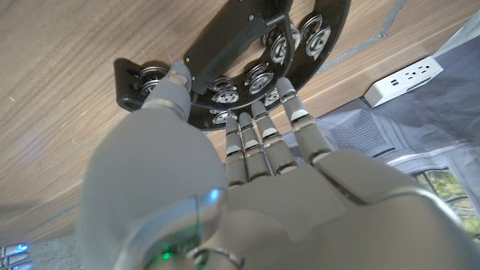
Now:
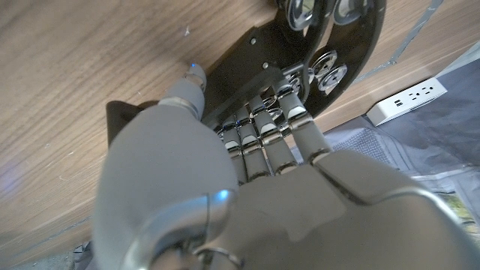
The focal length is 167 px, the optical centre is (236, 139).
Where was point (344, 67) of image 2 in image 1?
[328, 30]
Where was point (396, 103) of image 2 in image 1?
[392, 83]
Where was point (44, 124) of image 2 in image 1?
[61, 79]
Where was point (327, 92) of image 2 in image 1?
[315, 57]
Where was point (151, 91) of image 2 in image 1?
[153, 50]
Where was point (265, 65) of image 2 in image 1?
[251, 17]
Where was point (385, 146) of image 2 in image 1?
[381, 126]
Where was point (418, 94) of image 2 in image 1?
[414, 73]
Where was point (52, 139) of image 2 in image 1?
[67, 96]
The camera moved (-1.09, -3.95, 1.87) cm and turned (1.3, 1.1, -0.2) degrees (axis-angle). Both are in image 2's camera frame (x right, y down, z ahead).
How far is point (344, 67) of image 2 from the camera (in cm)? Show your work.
Match in image 1: (328, 30)
Lens distortion: small, but non-square pixels can throw off triangulation
Estimated depth ≈ 16.3 cm
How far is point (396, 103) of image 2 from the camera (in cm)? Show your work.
Match in image 1: (392, 83)
Lens distortion: small, but non-square pixels can throw off triangulation
Estimated depth ≈ 43.1 cm
